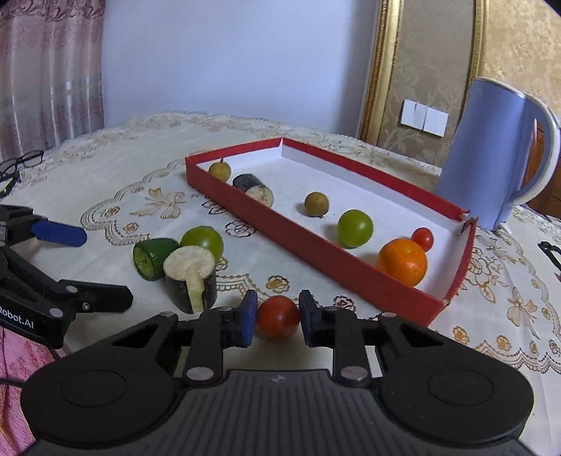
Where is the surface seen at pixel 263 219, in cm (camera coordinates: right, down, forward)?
(-1.2, -1.2, 23.2)

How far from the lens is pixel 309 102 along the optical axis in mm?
880

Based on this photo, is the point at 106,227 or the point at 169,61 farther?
the point at 169,61

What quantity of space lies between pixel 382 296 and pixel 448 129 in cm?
86.7

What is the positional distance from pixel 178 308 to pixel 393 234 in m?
0.222

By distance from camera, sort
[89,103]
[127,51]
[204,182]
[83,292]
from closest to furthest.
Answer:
[83,292]
[204,182]
[127,51]
[89,103]

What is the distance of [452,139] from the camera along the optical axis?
740 millimetres

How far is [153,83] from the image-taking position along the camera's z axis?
36.35 inches

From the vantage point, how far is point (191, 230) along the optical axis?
0.193 m

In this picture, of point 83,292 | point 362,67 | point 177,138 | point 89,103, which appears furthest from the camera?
point 89,103

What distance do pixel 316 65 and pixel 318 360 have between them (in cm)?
95.1

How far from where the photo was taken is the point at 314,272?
0.210 metres

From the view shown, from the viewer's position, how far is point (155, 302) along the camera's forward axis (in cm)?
16.6

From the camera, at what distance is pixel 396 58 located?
2.135 feet

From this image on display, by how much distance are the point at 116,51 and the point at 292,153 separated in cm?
116.3

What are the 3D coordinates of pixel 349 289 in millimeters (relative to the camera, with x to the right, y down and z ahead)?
(55, 43, 194)

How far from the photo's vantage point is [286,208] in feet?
0.941

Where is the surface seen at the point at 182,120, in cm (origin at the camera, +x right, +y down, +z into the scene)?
(-25.5, -30.5, 62.9)

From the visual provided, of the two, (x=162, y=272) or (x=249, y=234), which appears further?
(x=249, y=234)

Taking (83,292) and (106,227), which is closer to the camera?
(83,292)

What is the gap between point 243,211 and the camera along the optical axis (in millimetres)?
250

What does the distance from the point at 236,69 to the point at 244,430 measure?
3.484ft
